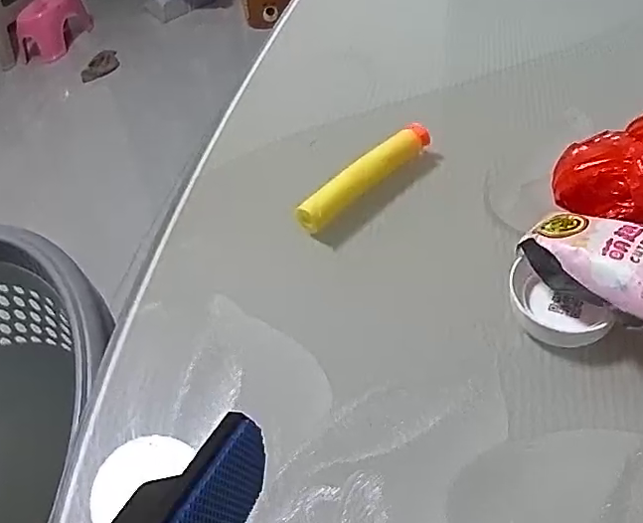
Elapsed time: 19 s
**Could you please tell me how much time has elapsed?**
19 seconds

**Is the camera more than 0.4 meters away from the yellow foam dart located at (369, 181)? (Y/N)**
N

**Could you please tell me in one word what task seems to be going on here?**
Tidying

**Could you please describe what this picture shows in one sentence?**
A yellow foam dart with an orange tip lies on a grey tabletop, with a crumpled red wrapper, a pink packet and a round white lid-like object to the right, a grey bin to the left, and a dark blue and black gripper tip at the bottom.

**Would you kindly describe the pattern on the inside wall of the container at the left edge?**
It has rows of small, light-coloured round holes or dots.

